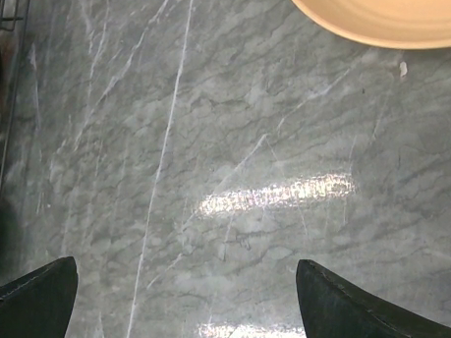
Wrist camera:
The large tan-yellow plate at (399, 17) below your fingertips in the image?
No.
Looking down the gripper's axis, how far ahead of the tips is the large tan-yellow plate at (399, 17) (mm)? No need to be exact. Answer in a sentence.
In the pointing direction, the distance still to close between the jaws and the large tan-yellow plate is 125 mm.
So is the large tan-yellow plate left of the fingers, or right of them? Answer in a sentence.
To grasp the large tan-yellow plate, the jaws have to slide right.
